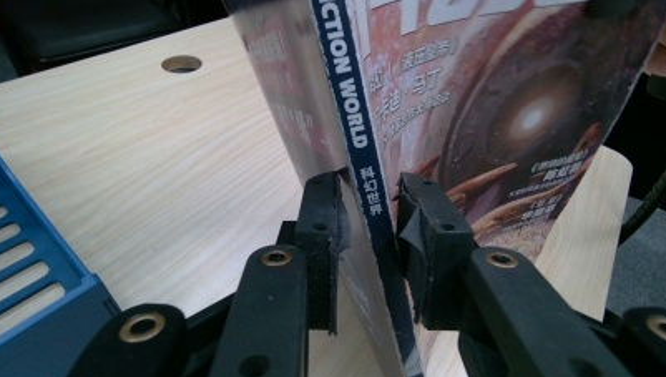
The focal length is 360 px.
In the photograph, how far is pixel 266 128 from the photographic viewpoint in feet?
1.283

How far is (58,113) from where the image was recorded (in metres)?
0.373

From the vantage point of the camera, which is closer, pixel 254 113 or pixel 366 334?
pixel 366 334

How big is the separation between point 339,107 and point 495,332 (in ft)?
0.168

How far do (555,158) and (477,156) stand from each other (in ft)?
0.188

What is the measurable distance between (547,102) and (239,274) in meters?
0.221

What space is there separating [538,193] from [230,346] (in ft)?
0.690

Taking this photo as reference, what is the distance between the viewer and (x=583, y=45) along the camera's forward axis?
5.69 inches

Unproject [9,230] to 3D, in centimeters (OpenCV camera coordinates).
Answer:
(-24.3, 3.1, 27.3)

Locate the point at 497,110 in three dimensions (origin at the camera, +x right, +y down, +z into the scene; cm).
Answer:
(7.1, -3.4, 15.3)

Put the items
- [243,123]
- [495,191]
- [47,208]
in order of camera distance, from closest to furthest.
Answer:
[495,191] → [47,208] → [243,123]

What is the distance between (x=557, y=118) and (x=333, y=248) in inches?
5.84

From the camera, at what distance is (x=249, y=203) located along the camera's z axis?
1.034ft

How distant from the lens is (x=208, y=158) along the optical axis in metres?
0.349

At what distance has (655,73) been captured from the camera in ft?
0.656

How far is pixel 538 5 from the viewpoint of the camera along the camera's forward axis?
125 mm

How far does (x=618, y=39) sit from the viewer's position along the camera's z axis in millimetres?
148

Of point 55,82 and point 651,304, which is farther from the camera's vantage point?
point 651,304

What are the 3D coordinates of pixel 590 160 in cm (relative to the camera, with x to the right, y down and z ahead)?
(14.9, -1.6, 20.4)

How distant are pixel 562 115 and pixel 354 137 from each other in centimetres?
14.1

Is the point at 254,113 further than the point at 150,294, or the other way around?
the point at 254,113

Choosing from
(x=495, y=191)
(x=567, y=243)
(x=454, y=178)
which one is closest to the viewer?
(x=454, y=178)

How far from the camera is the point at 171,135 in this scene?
14.49 inches
